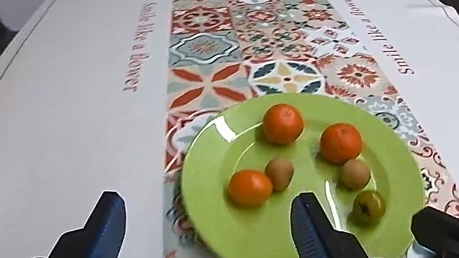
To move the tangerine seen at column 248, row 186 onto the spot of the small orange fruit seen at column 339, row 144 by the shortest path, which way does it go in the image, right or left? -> Right.
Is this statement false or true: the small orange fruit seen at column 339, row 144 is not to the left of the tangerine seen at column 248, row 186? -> True.
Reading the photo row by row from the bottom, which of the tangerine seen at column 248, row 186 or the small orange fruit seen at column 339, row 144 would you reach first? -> The tangerine.
